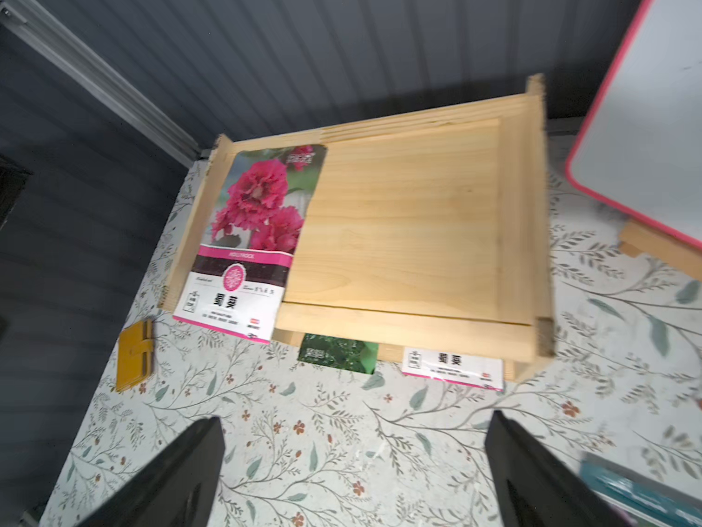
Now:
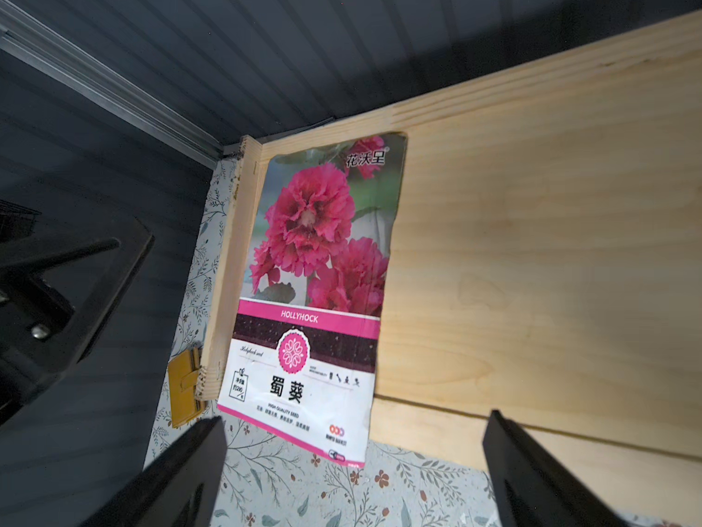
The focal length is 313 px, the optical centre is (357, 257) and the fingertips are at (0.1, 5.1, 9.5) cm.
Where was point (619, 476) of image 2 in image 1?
[401, 328]
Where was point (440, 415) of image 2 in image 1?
[318, 308]
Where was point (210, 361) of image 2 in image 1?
[170, 286]
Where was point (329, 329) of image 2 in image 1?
[260, 262]
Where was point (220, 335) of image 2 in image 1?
[181, 269]
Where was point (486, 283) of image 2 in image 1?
[355, 234]
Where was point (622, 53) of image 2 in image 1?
[440, 117]
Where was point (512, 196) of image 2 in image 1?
[376, 187]
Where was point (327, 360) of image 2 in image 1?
[255, 280]
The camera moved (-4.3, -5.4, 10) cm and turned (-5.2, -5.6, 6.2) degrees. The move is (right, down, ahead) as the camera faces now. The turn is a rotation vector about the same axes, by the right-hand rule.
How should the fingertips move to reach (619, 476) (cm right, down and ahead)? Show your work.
In image 1: (401, 328)
Lens distortion: small
With the camera's turn undone = (401, 328) rotated by (5.2, 5.6, -6.2) degrees = (438, 293)
Disparity in y = 293 - 476 = -183 px
Pixels from centre = 293 - 257 = 36 px
Depth = (focal length * move down - pixels from centre * move ahead) / disparity = (313 * (-5.4) - 36 * 10) / (-183) = (-1690.2 - 360) / (-183) = -2050.2 / (-183) = 11.2 cm
Right of the camera: about 9.4 cm
Down from the camera: about 7.3 cm
From the fingertips = (right, down, depth) - fingertips = (9.4, 7.3, 11.2) - (0.1, 5.1, 9.5) = (9.3, 2.2, 1.7) cm
If I closed now, would that point be between the fingertips? no
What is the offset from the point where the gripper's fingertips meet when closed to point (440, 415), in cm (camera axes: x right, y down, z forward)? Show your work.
In image 1: (318, 308)
Lens distortion: small
With the camera's turn undone = (318, 308) rotated by (5.2, 5.6, -6.2) degrees = (353, 281)
Disparity in y = 281 - 415 = -134 px
Pixels from centre = 281 - 257 = 24 px
Depth = (focal length * move down - pixels from centre * move ahead) / disparity = (313 * (-5.4) - 24 * 10) / (-134) = (-1690.2 - 240) / (-134) = -1930.2 / (-134) = 14.4 cm
Right of the camera: about 3.8 cm
Down from the camera: about 6.8 cm
From the fingertips = (right, down, depth) - fingertips = (3.8, 6.8, 14.4) - (0.1, 5.1, 9.5) = (3.7, 1.7, 4.9) cm
If I closed now, would that point be between the fingertips? no
